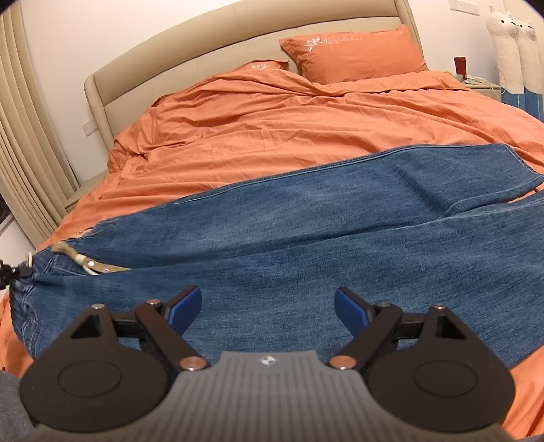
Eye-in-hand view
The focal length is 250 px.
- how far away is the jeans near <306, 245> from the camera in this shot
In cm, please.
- The depth is 29.4 cm.
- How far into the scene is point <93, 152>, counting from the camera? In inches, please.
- About 56.0 in.
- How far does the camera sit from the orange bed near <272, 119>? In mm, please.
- 761 mm, roughly.
